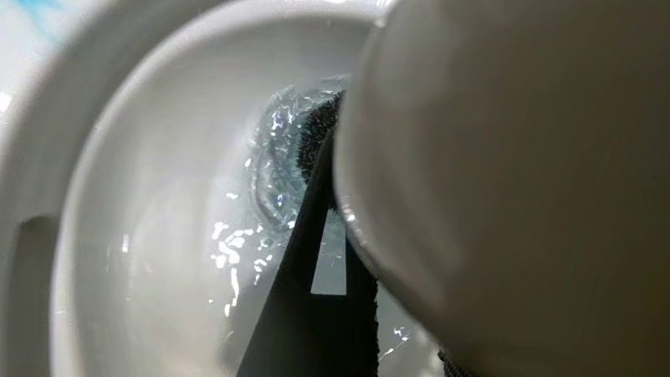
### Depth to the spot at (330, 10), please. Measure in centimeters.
It's roughly 29.0 centimeters from the lens.

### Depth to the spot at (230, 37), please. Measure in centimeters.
It's roughly 29.7 centimeters from the lens.

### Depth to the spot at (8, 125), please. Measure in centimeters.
It's roughly 22.3 centimeters from the lens.

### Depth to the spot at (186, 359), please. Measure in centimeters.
It's roughly 35.4 centimeters from the lens.

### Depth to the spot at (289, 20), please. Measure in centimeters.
It's roughly 29.6 centimeters from the lens.

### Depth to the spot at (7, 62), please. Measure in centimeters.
It's roughly 22.2 centimeters from the lens.

